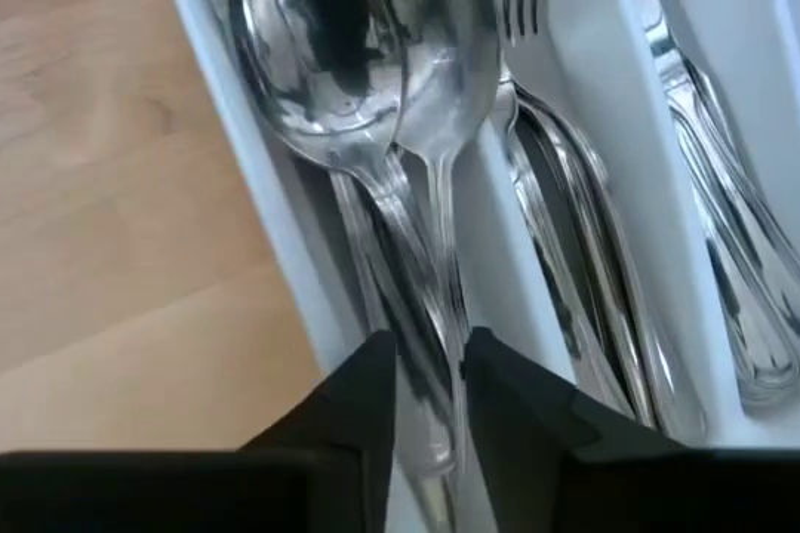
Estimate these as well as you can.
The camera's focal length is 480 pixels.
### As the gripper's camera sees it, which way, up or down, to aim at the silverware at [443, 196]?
Up

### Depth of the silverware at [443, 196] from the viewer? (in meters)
~0.134 metres

